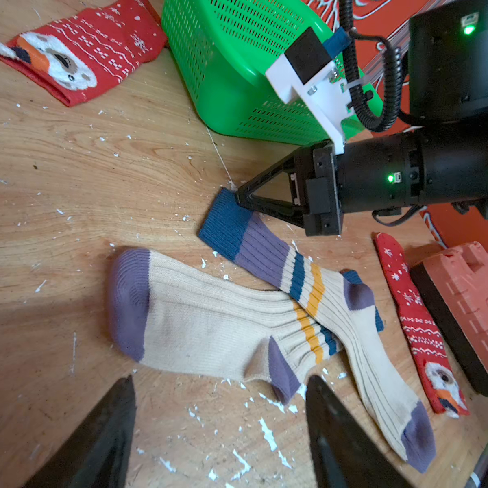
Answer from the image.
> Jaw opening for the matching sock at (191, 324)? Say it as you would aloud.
Seven centimetres
